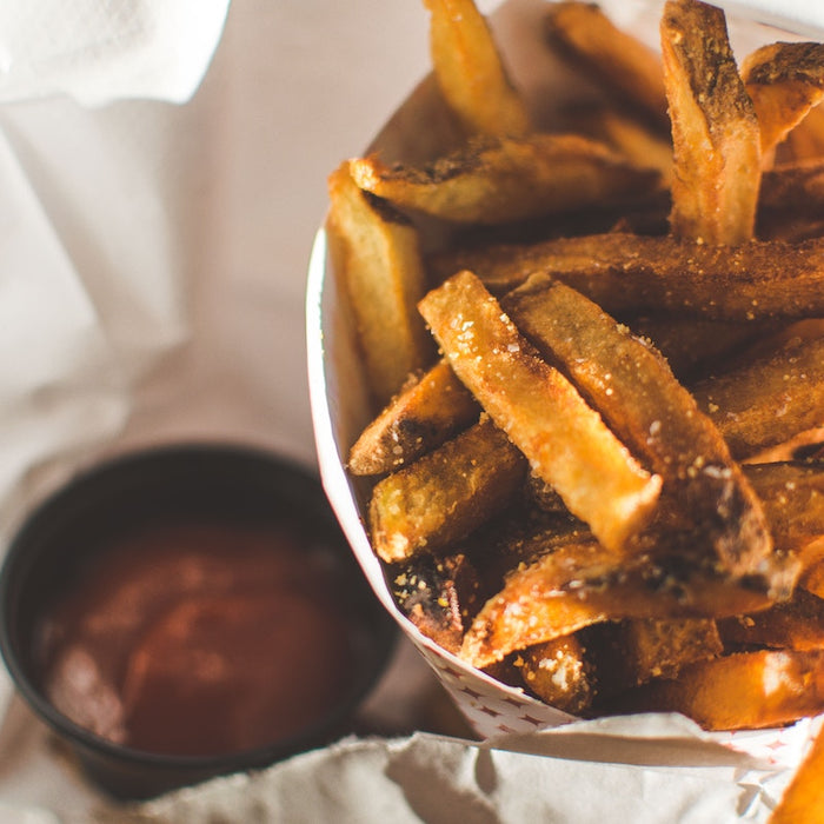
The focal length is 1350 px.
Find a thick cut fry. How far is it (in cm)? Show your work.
Pixel: (597, 598)
Endpoints: (477, 615), (790, 577)
Apparent size = √((790 - 477)² + (615 - 577)²) = 315 px
Physical size ≈ 5.6 cm
Depth = focal length · physical size / apparent size = 1350 · 5.6 / 315 = 24.0 cm
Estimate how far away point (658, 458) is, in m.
0.239
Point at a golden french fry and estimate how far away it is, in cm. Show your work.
Pixel: (510, 178)
Endpoints: (357, 183), (658, 175)
Apparent size = √((658 - 357)² + (183 - 175)²) = 301 px
Physical size ≈ 6.4 cm
Depth = focal length · physical size / apparent size = 1350 · 6.4 / 301 = 28.7 cm
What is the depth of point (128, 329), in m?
0.364
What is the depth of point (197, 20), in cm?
29.9
